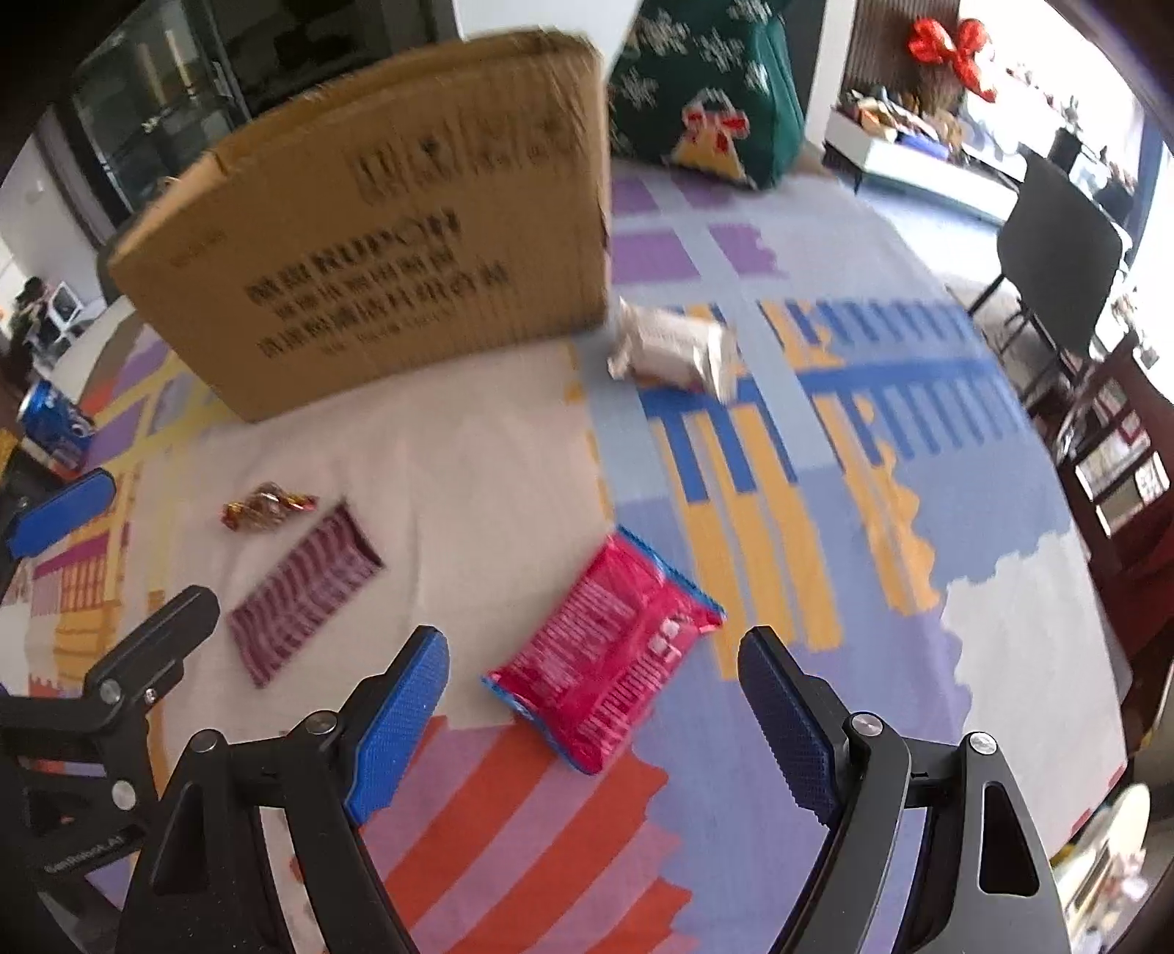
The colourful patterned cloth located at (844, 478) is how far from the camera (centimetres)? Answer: 19.5 centimetres.
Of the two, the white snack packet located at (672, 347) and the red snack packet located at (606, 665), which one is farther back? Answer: The white snack packet.
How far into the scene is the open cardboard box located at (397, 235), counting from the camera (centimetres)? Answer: 14.7 centimetres.
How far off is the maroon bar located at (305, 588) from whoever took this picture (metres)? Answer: 0.176 metres.
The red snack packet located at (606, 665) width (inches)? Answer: 1.9 inches.
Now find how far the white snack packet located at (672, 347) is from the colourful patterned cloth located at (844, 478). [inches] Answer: 4.1 inches.
